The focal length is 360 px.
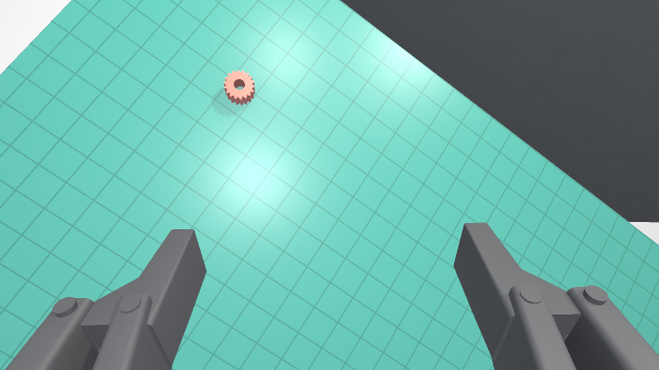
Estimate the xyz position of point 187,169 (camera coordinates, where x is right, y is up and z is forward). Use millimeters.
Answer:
(-157, 18, 397)

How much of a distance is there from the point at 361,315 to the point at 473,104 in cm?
30.5

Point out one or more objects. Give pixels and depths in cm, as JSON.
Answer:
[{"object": "gear", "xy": [237, 82], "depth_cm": 40.4}]

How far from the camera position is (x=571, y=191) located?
48.7cm

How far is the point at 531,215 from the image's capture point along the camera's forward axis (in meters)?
0.472

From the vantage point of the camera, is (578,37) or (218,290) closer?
(218,290)

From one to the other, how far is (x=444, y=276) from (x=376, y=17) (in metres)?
0.775

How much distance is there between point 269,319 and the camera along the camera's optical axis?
397 mm

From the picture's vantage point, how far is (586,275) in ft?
1.568

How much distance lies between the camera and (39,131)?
0.373 metres

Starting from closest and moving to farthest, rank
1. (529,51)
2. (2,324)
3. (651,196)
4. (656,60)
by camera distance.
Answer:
(2,324) → (656,60) → (529,51) → (651,196)

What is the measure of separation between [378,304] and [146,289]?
0.367 metres

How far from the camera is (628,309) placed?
48.5cm

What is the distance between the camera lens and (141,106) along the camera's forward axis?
1.293ft

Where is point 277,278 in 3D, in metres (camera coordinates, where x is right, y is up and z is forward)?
(-0.059, -0.105, 0.403)

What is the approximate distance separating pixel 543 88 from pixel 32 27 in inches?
59.65

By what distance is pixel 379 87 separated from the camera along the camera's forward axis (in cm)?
44.9

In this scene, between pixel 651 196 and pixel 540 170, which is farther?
pixel 651 196
